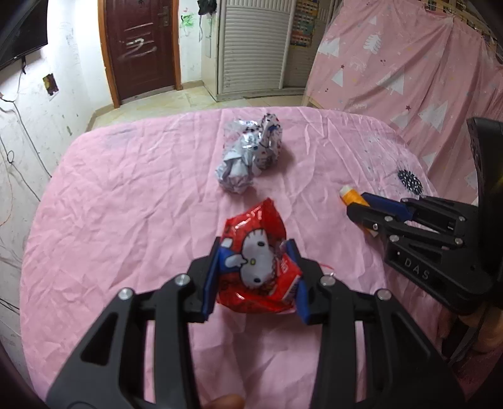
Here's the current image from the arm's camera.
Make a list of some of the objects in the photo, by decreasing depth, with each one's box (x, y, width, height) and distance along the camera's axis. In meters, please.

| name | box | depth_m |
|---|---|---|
| white shutter cabinet | [202, 0, 126, 101] | 1.475 |
| crumpled silver plastic wrapper | [216, 114, 66, 79] | 0.174 |

